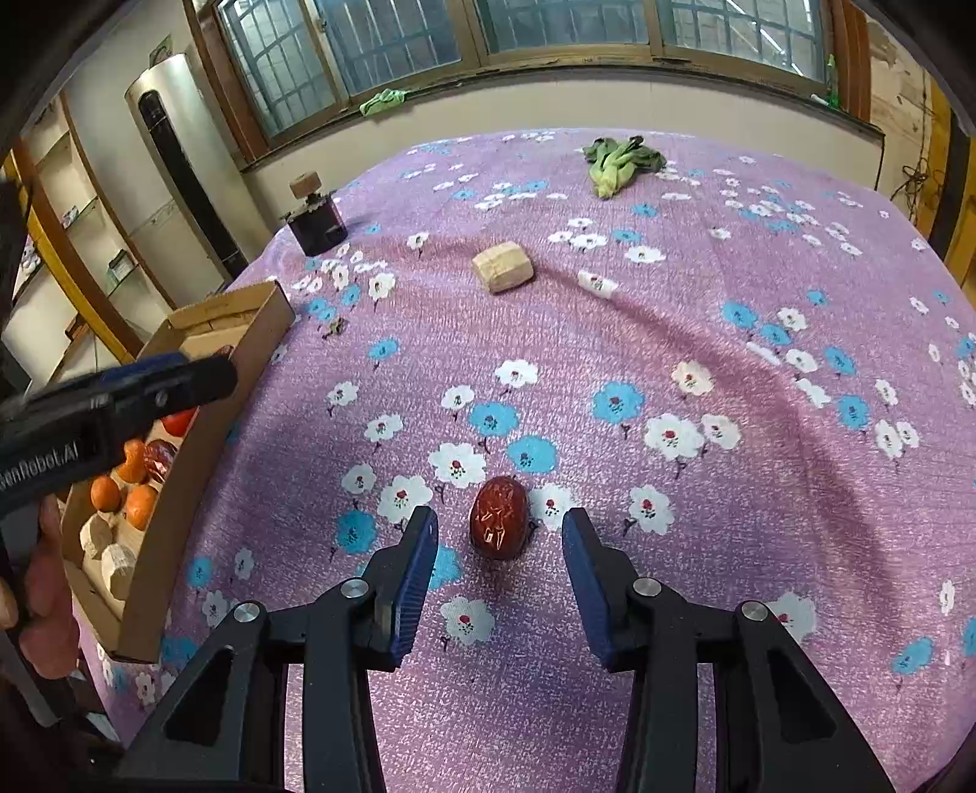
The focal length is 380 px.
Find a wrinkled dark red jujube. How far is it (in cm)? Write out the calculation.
Location: (499, 517)
Endpoints: (499, 476), (499, 559)
Size in pixels = 559 − 476 = 83 px
Real size ≈ 3.1 cm
Distance from the camera = focal length × real size ÷ size in pixels = 380 × 3.1 ÷ 83 = 14.2 cm
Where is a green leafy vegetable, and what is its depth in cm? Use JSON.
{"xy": [620, 158], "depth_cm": 29.7}
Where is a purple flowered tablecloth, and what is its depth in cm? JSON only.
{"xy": [763, 507], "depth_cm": 12.3}
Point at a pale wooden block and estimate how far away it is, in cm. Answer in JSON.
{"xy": [504, 266], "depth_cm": 21.3}
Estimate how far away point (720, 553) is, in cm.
11.8
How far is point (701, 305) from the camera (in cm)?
19.1
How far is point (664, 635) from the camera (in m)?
0.06
